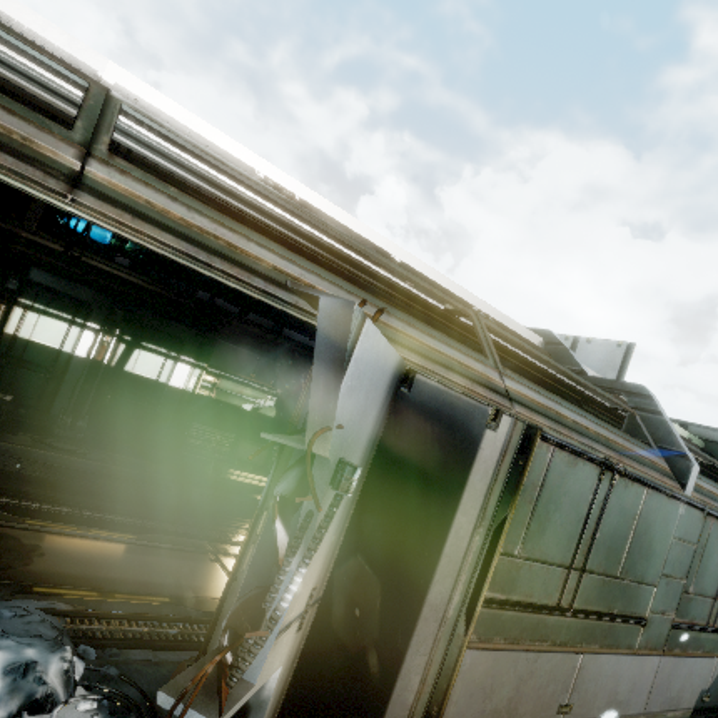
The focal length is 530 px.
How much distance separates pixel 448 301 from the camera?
5084 millimetres

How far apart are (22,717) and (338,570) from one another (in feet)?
6.37

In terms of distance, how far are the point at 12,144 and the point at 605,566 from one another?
5.71 meters

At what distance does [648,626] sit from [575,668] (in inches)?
53.9

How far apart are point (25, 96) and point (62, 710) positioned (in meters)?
6.07

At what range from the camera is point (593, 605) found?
516 cm

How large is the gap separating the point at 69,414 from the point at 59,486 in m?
2.02

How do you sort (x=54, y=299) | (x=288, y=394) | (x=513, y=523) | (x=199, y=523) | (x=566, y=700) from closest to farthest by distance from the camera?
(x=513, y=523) → (x=566, y=700) → (x=199, y=523) → (x=54, y=299) → (x=288, y=394)

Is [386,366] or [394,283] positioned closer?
[386,366]

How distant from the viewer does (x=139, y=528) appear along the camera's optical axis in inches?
304

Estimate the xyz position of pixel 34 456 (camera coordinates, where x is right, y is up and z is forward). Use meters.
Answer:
(-4.89, -1.48, 8.11)

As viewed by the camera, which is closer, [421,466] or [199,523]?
[421,466]

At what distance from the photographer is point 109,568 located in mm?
6240

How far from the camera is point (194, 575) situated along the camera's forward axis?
6908mm

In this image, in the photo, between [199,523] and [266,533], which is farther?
[199,523]

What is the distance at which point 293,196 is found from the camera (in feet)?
19.4

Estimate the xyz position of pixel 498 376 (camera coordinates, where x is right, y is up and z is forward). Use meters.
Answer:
(1.27, -0.16, 4.81)

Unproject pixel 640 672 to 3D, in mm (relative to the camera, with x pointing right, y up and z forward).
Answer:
(3192, -3550, 5935)

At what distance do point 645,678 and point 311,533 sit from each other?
5614 millimetres

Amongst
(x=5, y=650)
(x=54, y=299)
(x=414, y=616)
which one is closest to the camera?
(x=5, y=650)

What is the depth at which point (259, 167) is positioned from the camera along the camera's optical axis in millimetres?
5963

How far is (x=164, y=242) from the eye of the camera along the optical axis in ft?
9.37

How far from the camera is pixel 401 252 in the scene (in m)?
7.19
